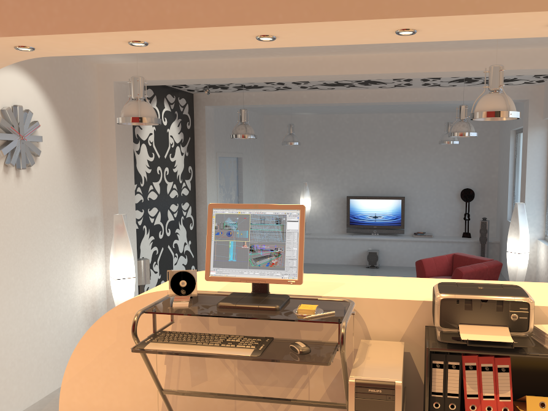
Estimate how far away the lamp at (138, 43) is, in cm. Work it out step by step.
Edge pixels: (128, 43), (148, 43)
Physical span ≈ 10.6 cm
Apparent span = 148 - 128 = 20 px
Focal length ≈ 540 px
Distance from the camera = focal length * physical span / apparent span = 540 * 10.6 / 20 = 286.2 cm
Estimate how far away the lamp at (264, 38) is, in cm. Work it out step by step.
Edge pixels: (256, 38), (276, 38)
Physical span ≈ 10.3 cm
Apparent span = 276 - 256 = 20 px
Distance from the camera = focal length * physical span / apparent span = 540 * 10.3 / 20 = 278.1 cm
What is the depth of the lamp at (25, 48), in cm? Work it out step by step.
Edge pixels: (14, 48), (34, 49)
Physical span ≈ 11.4 cm
Apparent span = sqrt((34 - 14)^2 + (49 - 48)^2) = 20 px
Distance from the camera = focal length * physical span / apparent span = 540 * 11.4 / 20 = 307.8 cm
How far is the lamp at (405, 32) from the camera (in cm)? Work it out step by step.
Edge pixels: (395, 32), (416, 32)
Physical span ≈ 10.1 cm
Apparent span = 416 - 395 = 21 px
Distance from the camera = focal length * physical span / apparent span = 540 * 10.1 / 21 = 259.7 cm
